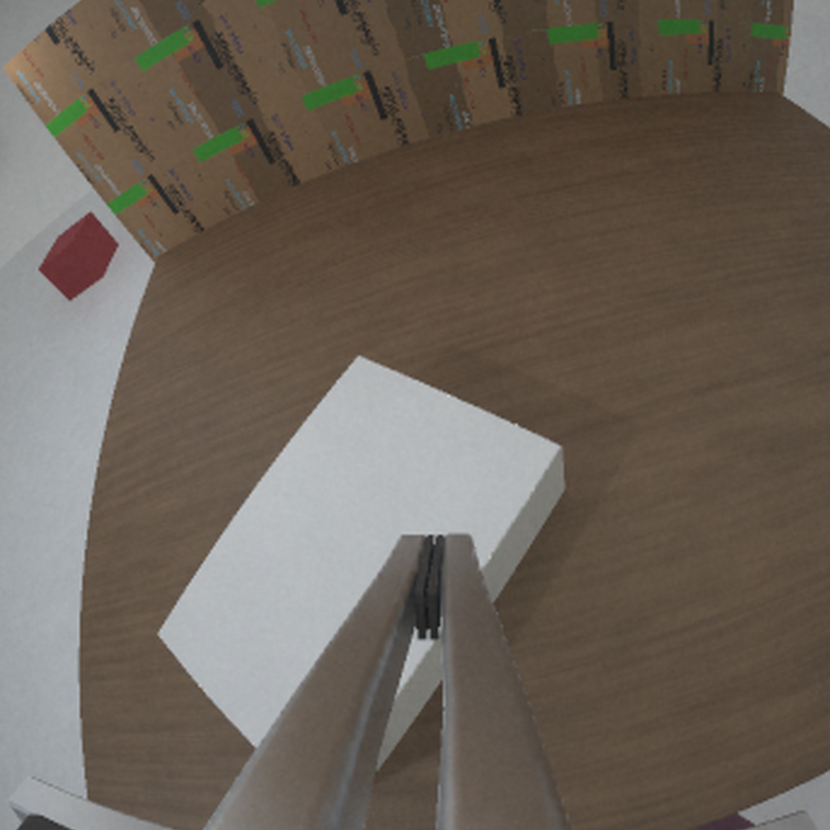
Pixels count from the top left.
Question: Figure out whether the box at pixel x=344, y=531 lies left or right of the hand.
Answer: Left.

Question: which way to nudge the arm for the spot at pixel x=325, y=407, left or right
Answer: Left.

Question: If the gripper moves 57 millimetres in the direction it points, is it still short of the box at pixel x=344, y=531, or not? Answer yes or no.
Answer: Yes.

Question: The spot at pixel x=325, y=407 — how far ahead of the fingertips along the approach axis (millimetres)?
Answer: 162 millimetres.

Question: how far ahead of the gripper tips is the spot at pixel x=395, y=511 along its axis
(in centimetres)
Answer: 10.7 centimetres.

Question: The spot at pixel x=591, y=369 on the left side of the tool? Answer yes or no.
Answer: No.

